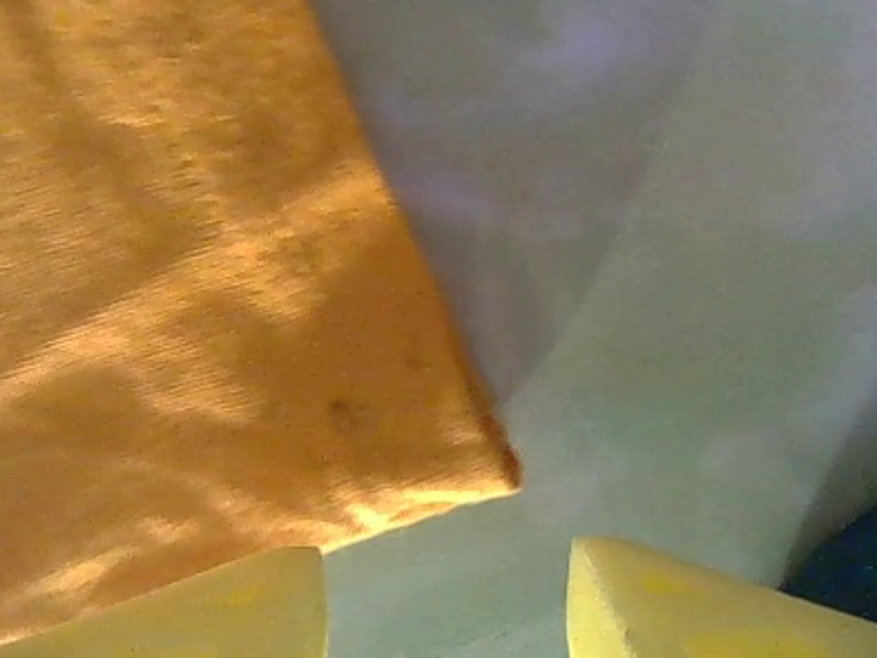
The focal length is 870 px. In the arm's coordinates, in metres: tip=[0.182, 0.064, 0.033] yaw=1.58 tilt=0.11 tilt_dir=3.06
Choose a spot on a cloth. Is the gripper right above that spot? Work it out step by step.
Cloth: pixel (81, 329)
Where the gripper would land: (444, 461)
Offset right in the image ≈ -0.045 m
Offset up in the image ≈ 0.021 m
Image right, in the arm's axes = (cos(yaw), sin(yaw)) = (cos(1.58), sin(1.58)) = (-0.009, 1.000)
Image up, in the arm's axes = (-sin(yaw), cos(yaw)) = (-1.000, -0.009)
Move = offset right * image right + offset up * image up = -0.045 * (-0.009, 1.000) + 0.021 * (-1.000, -0.009) = (-0.021, -0.045) m
New position = tip + move = (0.182, 0.064) + (-0.021, -0.045) = (0.161, 0.019) m
Distance to move = sqrt((-0.021)^2 + (-0.045)^2) = 0.050 m
Lined up (within 0.02 m)? 0.050 >= 0.02, so no
